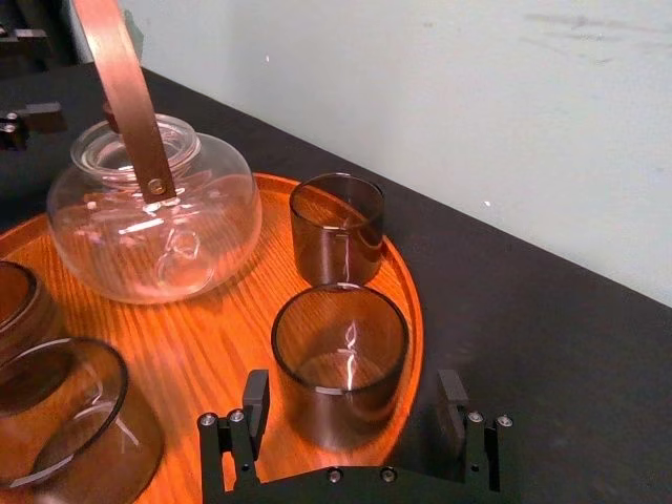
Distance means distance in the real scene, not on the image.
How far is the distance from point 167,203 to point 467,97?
0.804ft

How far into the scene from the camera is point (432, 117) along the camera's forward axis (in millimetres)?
366

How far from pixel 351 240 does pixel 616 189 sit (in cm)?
19.3

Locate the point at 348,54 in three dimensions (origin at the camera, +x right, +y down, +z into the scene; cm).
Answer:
(0.9, -19.7, 39.7)

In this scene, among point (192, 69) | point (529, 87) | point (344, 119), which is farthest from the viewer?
point (192, 69)

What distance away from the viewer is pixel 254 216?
306mm

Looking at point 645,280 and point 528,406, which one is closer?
point 528,406

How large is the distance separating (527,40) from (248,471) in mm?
312

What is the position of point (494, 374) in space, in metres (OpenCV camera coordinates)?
(0.095, 0.071, 0.251)

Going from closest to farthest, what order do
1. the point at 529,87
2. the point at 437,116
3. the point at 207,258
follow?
1. the point at 207,258
2. the point at 529,87
3. the point at 437,116

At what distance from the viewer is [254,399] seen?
15.9cm

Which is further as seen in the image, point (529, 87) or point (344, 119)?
point (344, 119)

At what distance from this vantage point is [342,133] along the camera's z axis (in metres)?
0.45

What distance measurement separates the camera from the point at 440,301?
296 millimetres

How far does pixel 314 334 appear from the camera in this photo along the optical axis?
0.809 ft

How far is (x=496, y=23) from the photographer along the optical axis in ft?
0.96

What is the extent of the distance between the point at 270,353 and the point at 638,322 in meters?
0.25

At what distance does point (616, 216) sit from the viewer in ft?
0.98

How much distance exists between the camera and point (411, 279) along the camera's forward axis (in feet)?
0.94

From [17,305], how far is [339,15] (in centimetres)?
34.7

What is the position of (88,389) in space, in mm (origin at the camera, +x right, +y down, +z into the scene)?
(-145, 76, 238)

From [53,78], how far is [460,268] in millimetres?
713
